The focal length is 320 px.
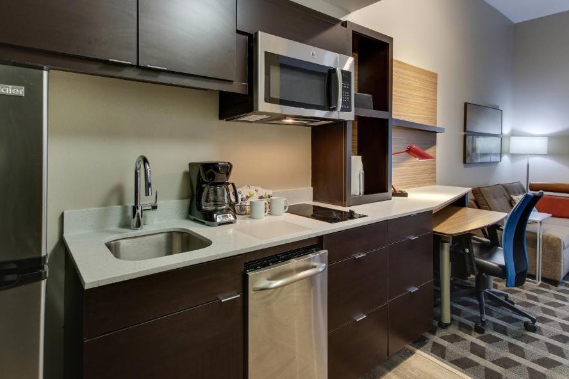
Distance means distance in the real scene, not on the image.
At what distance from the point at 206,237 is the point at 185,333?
40cm

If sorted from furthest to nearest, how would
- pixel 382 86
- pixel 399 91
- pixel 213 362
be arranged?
pixel 399 91 → pixel 382 86 → pixel 213 362

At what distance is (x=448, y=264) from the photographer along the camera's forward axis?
7.74 ft

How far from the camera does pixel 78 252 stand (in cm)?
116

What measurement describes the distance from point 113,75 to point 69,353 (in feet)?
3.42

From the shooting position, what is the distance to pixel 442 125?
371 centimetres

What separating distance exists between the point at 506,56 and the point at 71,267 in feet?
20.4

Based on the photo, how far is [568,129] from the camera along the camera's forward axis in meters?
4.78

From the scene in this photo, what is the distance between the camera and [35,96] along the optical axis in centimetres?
89

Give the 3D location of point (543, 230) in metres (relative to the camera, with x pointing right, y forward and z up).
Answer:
(2.75, 3.53, -0.44)

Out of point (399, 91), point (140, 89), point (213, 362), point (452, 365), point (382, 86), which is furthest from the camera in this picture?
point (399, 91)

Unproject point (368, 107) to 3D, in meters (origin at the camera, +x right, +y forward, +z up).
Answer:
(0.59, 2.26, 0.58)

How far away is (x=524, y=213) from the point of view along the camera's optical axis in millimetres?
2311

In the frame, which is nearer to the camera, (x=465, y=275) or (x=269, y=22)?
(x=269, y=22)

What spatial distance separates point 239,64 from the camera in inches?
60.8

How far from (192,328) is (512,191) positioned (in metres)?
4.80

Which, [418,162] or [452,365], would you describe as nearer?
[452,365]

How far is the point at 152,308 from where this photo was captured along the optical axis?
1.02 meters

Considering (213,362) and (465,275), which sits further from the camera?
(465,275)

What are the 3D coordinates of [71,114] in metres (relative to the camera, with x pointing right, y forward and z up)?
(-0.95, 1.38, 0.34)

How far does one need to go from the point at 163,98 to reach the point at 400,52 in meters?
2.44

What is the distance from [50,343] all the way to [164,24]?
1441mm

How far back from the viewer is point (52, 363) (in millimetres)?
1385
